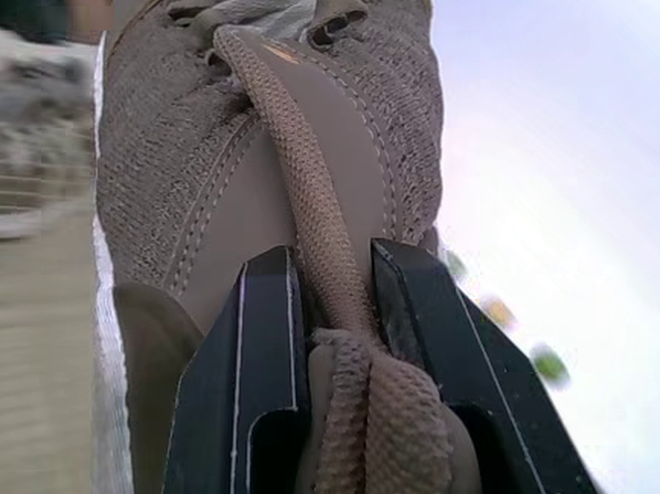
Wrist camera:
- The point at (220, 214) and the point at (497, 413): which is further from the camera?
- The point at (220, 214).
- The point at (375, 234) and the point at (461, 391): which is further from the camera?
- The point at (375, 234).
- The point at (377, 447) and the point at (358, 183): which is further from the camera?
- The point at (358, 183).
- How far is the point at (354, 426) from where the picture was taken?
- 6.5 cm.
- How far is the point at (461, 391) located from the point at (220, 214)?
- 5.6 cm.
